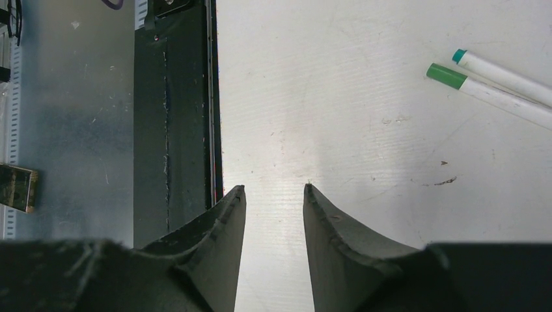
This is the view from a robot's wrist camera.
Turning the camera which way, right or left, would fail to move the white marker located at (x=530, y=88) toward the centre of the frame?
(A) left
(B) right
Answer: (A) left
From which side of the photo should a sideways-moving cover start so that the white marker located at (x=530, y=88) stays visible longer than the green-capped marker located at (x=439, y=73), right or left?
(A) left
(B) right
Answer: (A) left
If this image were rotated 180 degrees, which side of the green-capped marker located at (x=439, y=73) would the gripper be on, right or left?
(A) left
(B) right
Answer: (B) right
